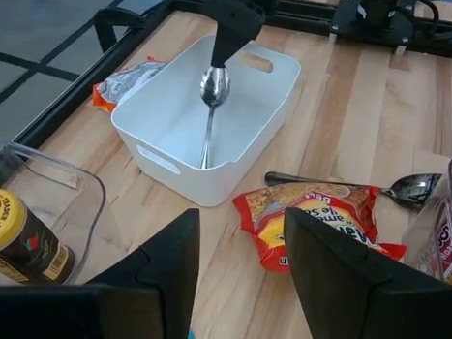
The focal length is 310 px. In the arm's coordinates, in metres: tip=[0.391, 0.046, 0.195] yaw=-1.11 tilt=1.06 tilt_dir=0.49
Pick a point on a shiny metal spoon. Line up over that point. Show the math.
Shiny metal spoon: at (211, 106)
Where the gripper would land: below the picture
Offset right in the picture ≈ -0.027 m
Offset up in the picture ≈ 0.256 m
Picture right, in the arm's axes = (cos(yaw), sin(yaw)) = (cos(-1.11), sin(-1.11)) = (0.445, -0.896)
Picture up, in the arm's axes = (-sin(yaw), cos(yaw)) = (0.896, 0.445)
Move = offset right × picture right + offset up × picture up = -0.027 × (0.445, -0.896) + 0.256 × (0.896, 0.445) = (0.217, 0.138) m
New position = tip + move = (0.391, 0.046) + (0.217, 0.138) = (0.608, 0.184) m
Length of the move = √(0.217² + 0.138²) = 0.257 m
Lined up before moving (within 0.02 m)? 0.257 ≥ 0.02, so no
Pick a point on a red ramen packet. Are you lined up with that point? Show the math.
Red ramen packet: at (342, 206)
Where the gripper would land: below the picture
Offset right in the picture ≈ 0.093 m
Offset up in the picture ≈ 0.100 m
Picture right, in the arm's axes = (cos(yaw), sin(yaw)) = (cos(-1.11), sin(-1.11)) = (0.445, -0.896)
Picture up, in the arm's axes = (-sin(yaw), cos(yaw)) = (0.896, 0.445)
Move = offset right × picture right + offset up × picture up = 0.093 × (0.445, -0.896) + 0.100 × (0.896, 0.445) = (0.131, -0.039) m
New position = tip + move = (0.391, 0.046) + (0.131, -0.039) = (0.522, 0.007) m
Length of the move = √(0.131² + (-0.039)²) = 0.137 m
Lined up (within 0.02 m)? 0.137 ≥ 0.02, so no
